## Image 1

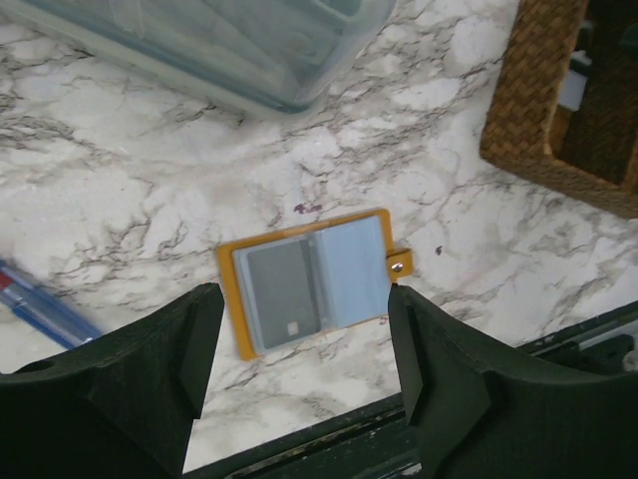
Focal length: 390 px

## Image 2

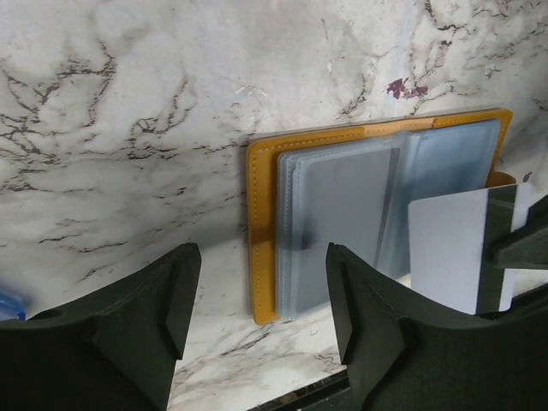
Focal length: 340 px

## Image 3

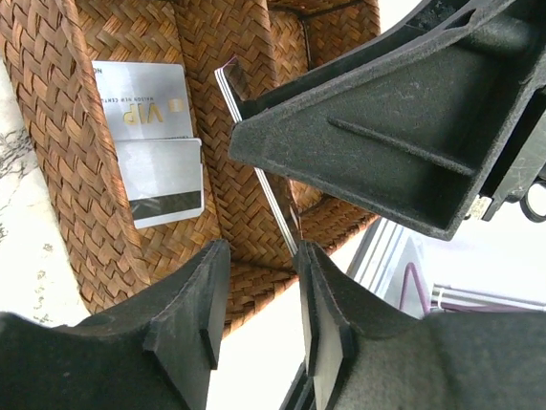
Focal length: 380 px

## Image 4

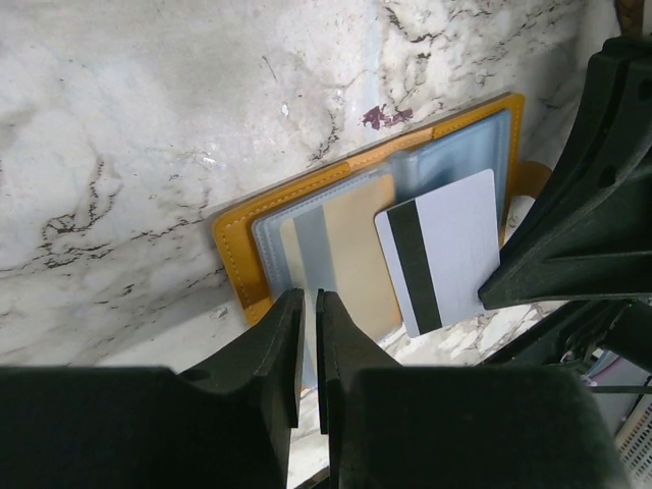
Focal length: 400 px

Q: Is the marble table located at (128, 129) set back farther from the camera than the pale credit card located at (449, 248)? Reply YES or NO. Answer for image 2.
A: NO
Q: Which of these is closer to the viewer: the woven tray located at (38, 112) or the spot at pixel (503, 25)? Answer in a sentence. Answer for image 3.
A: Of the two, the woven tray located at (38, 112) and the spot at pixel (503, 25), the one nearest the camera is the spot at pixel (503, 25).
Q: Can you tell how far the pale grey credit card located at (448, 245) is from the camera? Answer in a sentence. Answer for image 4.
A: The pale grey credit card located at (448, 245) appears at a camera distance of 18.5 centimetres.
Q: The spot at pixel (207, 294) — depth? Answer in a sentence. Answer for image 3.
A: From the lens, the spot at pixel (207, 294) is about 10.2 centimetres away.
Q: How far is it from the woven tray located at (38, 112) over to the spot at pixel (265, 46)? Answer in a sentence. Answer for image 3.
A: The direct distance between the woven tray located at (38, 112) and the spot at pixel (265, 46) works out to 11.9 centimetres.
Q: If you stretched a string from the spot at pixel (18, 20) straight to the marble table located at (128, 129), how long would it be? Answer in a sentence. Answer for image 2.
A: As the crow flies, the spot at pixel (18, 20) to the marble table located at (128, 129) is 4.1 centimetres.
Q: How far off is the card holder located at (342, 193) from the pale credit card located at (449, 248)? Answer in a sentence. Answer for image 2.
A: The pale credit card located at (449, 248) and the card holder located at (342, 193) are 6.6 centimetres apart.
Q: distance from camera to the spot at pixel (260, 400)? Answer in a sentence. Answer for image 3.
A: Measured from the camera, the spot at pixel (260, 400) is 34.8 centimetres away.
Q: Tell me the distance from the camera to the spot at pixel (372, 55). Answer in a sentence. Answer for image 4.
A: The estimated depth of the spot at pixel (372, 55) from the camera is 14.5 centimetres.
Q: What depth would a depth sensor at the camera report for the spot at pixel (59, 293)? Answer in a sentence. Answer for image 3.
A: The camera sees the spot at pixel (59, 293) at a depth of 20.6 centimetres.
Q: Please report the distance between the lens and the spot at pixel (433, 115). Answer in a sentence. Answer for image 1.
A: From the look of it, the spot at pixel (433, 115) is 36.9 centimetres from the camera.
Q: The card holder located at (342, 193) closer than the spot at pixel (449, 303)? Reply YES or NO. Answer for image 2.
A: YES
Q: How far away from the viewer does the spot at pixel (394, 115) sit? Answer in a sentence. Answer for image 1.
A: The spot at pixel (394, 115) has a depth from the camera of 35.6 centimetres.
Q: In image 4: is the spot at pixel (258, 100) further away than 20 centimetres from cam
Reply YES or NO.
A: NO
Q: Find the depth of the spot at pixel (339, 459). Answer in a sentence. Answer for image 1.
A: Seen from the camera, the spot at pixel (339, 459) lies at a depth of 39.8 centimetres.
